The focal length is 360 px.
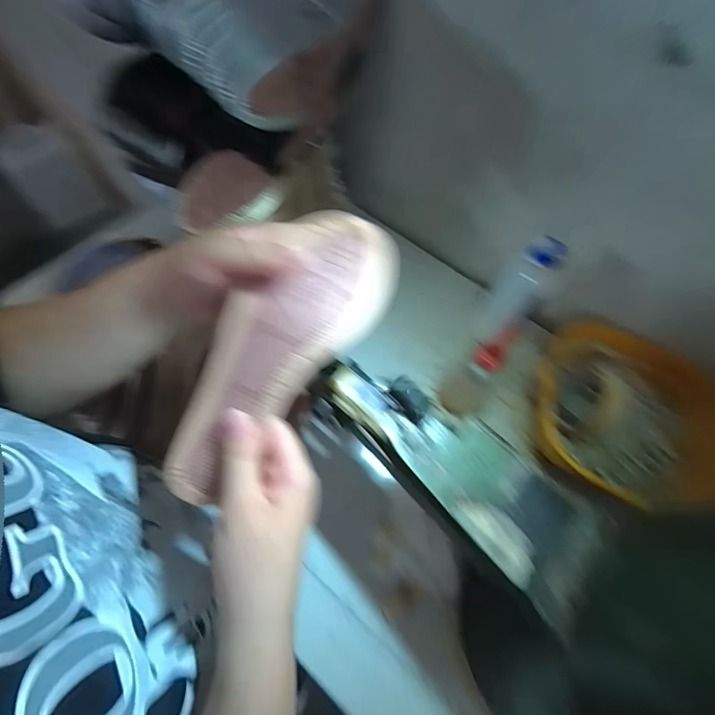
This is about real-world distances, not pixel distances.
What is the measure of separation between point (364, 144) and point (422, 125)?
8.1cm

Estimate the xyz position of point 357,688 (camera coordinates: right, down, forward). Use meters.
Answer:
(0.000, 0.322, 0.345)

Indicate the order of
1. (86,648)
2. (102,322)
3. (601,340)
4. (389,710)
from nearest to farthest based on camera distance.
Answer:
1. (86,648)
2. (102,322)
3. (389,710)
4. (601,340)

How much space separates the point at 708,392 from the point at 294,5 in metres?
0.612

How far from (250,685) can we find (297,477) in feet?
0.379

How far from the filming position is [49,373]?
0.961ft

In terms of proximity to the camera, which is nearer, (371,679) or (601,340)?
(371,679)

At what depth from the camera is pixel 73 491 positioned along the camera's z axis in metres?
0.213

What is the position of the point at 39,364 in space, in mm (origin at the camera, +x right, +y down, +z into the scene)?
(-258, 5, 289)

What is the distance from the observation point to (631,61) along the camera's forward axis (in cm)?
31.5

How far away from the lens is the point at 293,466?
0.771 ft

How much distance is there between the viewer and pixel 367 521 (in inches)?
16.15

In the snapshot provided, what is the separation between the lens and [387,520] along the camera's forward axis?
1.345 ft

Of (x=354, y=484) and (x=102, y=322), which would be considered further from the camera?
(x=354, y=484)

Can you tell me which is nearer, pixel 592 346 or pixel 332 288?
pixel 332 288

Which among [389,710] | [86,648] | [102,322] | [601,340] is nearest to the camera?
[86,648]

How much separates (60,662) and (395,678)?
31.4 cm

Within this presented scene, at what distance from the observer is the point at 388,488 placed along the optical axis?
42.0 centimetres

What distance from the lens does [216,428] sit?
0.235 meters

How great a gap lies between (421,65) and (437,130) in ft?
0.322

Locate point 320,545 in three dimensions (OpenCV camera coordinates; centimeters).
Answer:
(-4.2, 21.1, 39.9)

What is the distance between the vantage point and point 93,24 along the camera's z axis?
0.340m

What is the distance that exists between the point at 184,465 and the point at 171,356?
261mm
